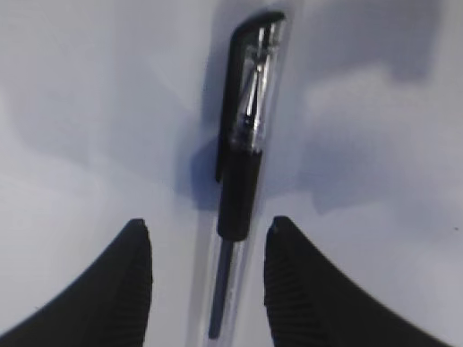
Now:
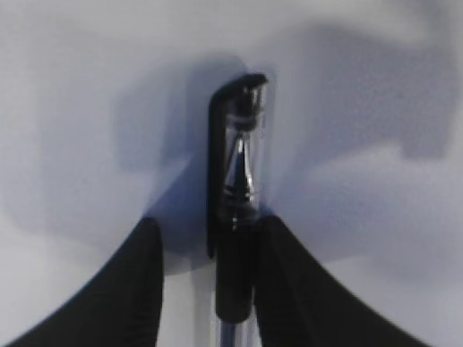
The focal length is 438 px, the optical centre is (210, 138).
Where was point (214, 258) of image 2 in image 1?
[221, 182]
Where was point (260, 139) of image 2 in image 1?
[273, 72]
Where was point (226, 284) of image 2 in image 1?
[228, 204]
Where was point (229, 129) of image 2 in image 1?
[248, 59]
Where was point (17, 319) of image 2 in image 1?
[35, 224]
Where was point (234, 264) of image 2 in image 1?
[237, 185]
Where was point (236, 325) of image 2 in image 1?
[235, 244]
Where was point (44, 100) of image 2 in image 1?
[83, 18]
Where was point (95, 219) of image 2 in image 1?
[116, 136]
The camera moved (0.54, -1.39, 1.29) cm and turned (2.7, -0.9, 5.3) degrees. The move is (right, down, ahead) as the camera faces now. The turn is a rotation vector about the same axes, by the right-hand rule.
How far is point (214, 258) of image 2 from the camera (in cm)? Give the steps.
Match in image 1: (221, 182)
Lens distortion: small
With the camera's turn undone = (221, 182) rotated by (-2.7, 0.9, -5.3) degrees = (233, 201)
Disparity in y = 201 - 258 = -57 px
Pixels from centre = 201 - 138 = 63 px
Depth = (focal length * move down - pixels from centre * move ahead) / disparity = (438 * (-1.39) - 63 * 1.29) / (-57) = (-608.82 - 81.27) / (-57) = -690.09 / (-57) = 12.1 cm
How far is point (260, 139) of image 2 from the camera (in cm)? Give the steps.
Match in image 1: (273, 72)
Lens distortion: small
With the camera's turn undone = (273, 72) rotated by (-2.7, 0.9, -5.3) degrees = (274, 87)
Disparity in y = 87 - 139 = -52 px
Pixels from centre = 87 - 138 = -51 px
Depth = (focal length * move down - pixels from centre * move ahead) / disparity = (438 * (-1.39) - (-51) * 1.29) / (-52) = (-608.82 - (-65.79)) / (-52) = -543.03 / (-52) = 10.4 cm
